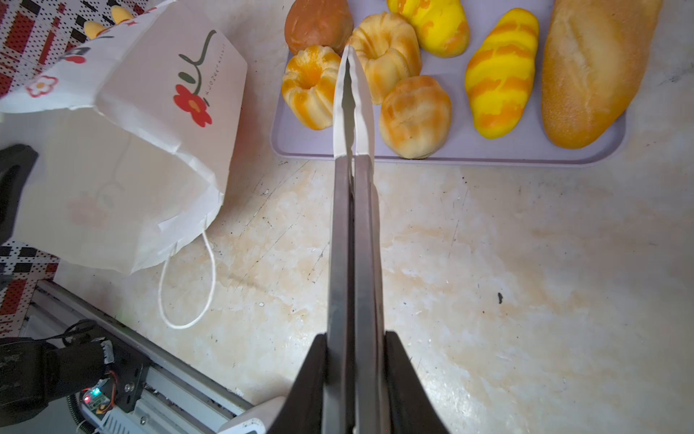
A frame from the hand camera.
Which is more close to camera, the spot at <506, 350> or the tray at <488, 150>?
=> the spot at <506, 350>
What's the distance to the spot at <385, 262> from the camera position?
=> 26.9 cm
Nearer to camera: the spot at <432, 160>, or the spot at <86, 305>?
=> the spot at <432, 160>
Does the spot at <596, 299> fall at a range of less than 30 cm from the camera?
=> yes
